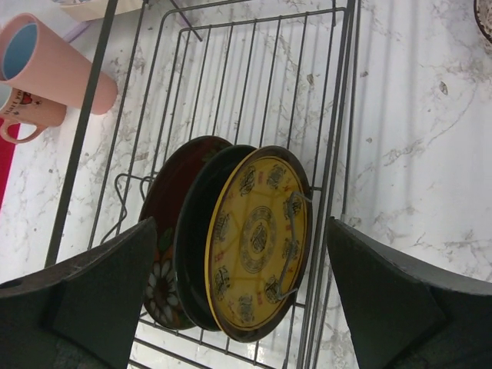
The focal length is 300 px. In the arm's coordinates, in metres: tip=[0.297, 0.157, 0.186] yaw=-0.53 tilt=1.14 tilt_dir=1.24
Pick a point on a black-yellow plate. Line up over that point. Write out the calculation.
Black-yellow plate: pixel (250, 230)
Going straight down, the gripper lands at: (306, 241)
Offset right in the image: about -0.028 m
Offset up in the image: about 0.007 m
Image right, in the arm's axes = (cos(yaw), sin(yaw)) = (cos(-0.53), sin(-0.53)) = (0.863, -0.506)
Image up, in the arm's axes = (-sin(yaw), cos(yaw)) = (0.506, 0.863)
Move = offset right * image right + offset up * image up = -0.028 * (0.863, -0.506) + 0.007 * (0.506, 0.863) = (-0.021, 0.020) m
Goal = tip + move = (0.297, 0.157) + (-0.021, 0.020) = (0.276, 0.177) m
Distance to move = sqrt((-0.021)^2 + 0.020^2) = 0.029 m
Lined up to begin with (within 0.02 m)? 0.029 >= 0.02, so no
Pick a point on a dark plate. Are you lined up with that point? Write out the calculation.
Dark plate: pixel (192, 228)
Going straight down, the gripper lands at: (306, 241)
Offset right in the image: about -0.047 m
Offset up in the image: about 0.004 m
Image right, in the arm's axes = (cos(yaw), sin(yaw)) = (cos(-0.53), sin(-0.53)) = (0.863, -0.506)
Image up, in the arm's axes = (-sin(yaw), cos(yaw)) = (0.506, 0.863)
Move = offset right * image right + offset up * image up = -0.047 * (0.863, -0.506) + 0.004 * (0.506, 0.863) = (-0.039, 0.027) m
Goal = tip + move = (0.297, 0.157) + (-0.039, 0.027) = (0.258, 0.184) m
Distance to move = sqrt((-0.039)^2 + 0.027^2) = 0.047 m
Lined up (within 0.02 m)? 0.047 >= 0.02, so no
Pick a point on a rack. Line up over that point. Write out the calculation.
Rack: pixel (269, 80)
Going straight down, the gripper lands at: (306, 241)
Offset right in the image: about -0.034 m
Offset up in the image: about 0.186 m
Image right, in the arm's axes = (cos(yaw), sin(yaw)) = (cos(-0.53), sin(-0.53)) = (0.863, -0.506)
Image up, in the arm's axes = (-sin(yaw), cos(yaw)) = (0.506, 0.863)
Move = offset right * image right + offset up * image up = -0.034 * (0.863, -0.506) + 0.186 * (0.506, 0.863) = (0.065, 0.178) m
Goal = tip + move = (0.297, 0.157) + (0.065, 0.178) = (0.362, 0.335) m
Distance to move = sqrt(0.065^2 + 0.178^2) = 0.189 m
Lined up to begin with (within 0.02 m)? 0.189 >= 0.02, so no
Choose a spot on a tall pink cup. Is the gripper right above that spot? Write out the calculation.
Tall pink cup: pixel (40, 64)
Going straight down, the gripper lands at: (306, 241)
Offset right in the image: about -0.265 m
Offset up in the image: about 0.197 m
Image right, in the arm's axes = (cos(yaw), sin(yaw)) = (cos(-0.53), sin(-0.53)) = (0.863, -0.506)
Image up, in the arm's axes = (-sin(yaw), cos(yaw)) = (0.506, 0.863)
Move = offset right * image right + offset up * image up = -0.265 * (0.863, -0.506) + 0.197 * (0.506, 0.863) = (-0.129, 0.304) m
Goal = tip + move = (0.297, 0.157) + (-0.129, 0.304) = (0.168, 0.461) m
Distance to move = sqrt((-0.129)^2 + 0.304^2) = 0.330 m
Lined up (within 0.02 m)? 0.330 >= 0.02, so no
